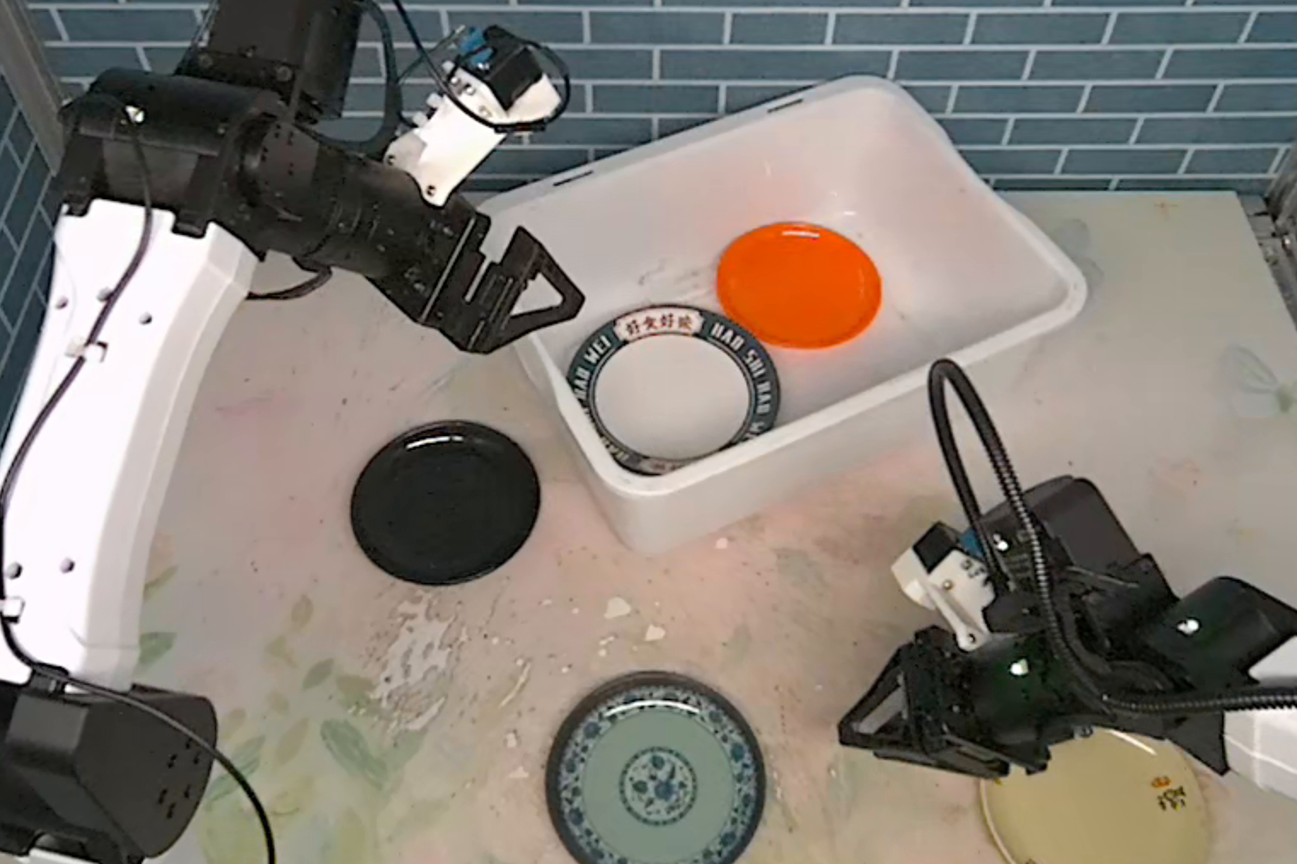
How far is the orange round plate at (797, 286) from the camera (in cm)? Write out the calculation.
Edge pixels: (713, 286), (881, 286)
Physical size ≈ 15.4 cm
Size in the image = 881 - 713 = 168 px
Focal length ≈ 1250 px
Distance = focal length · physical size / size in the image = 1250 · 15.4 / 168 = 114.6 cm
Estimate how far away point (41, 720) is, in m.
0.43
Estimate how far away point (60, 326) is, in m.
0.47
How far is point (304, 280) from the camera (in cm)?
62.9
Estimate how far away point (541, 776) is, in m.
0.87
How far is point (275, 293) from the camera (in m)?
0.62
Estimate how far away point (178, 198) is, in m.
0.48
